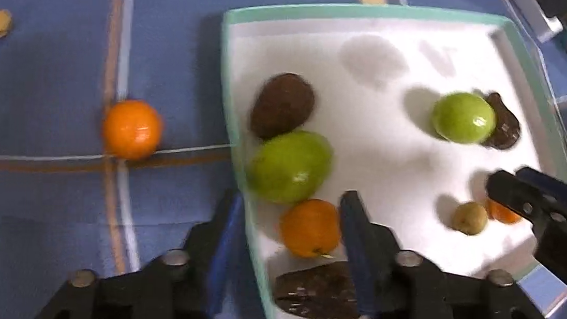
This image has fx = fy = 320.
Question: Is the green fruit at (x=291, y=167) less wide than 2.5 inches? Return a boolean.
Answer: true

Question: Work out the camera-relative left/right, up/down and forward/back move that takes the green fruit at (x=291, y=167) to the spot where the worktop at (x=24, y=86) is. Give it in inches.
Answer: 7.8 inches left, 1.9 inches up, 0.6 inches forward

